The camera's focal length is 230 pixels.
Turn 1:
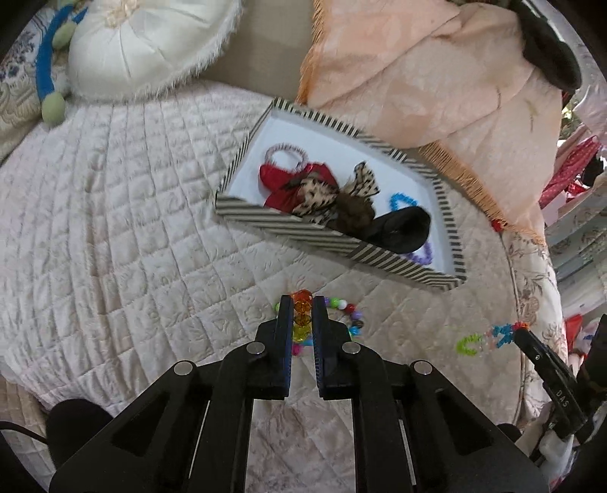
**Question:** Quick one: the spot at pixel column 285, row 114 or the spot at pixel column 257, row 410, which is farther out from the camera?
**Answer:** The spot at pixel column 285, row 114.

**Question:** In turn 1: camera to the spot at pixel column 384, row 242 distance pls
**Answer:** 232 mm.

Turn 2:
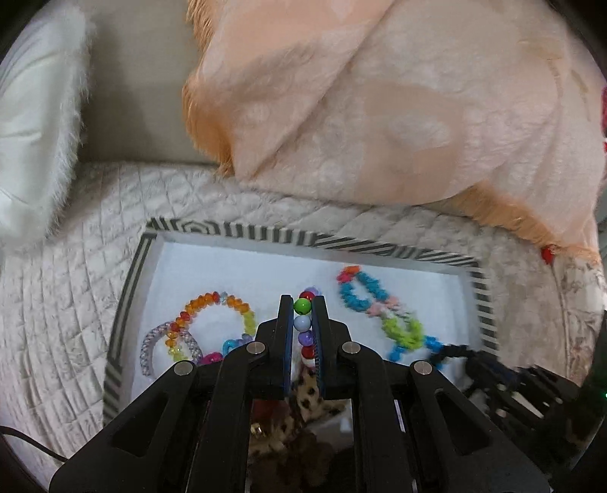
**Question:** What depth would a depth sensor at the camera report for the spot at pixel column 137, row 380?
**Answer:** 136 mm.

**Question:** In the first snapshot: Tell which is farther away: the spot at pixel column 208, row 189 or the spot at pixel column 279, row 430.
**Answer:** The spot at pixel column 208, row 189.

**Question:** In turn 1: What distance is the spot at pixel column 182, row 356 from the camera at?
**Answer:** 151 mm.

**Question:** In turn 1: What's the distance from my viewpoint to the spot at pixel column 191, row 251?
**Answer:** 199 mm.

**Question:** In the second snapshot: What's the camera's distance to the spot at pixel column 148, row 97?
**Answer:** 204 mm.

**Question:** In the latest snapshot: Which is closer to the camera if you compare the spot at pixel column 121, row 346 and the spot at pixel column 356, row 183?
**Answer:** The spot at pixel column 121, row 346.

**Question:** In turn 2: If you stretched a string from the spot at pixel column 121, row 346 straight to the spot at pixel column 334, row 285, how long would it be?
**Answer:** 189 mm.

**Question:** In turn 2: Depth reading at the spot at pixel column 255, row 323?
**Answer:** 178 mm.

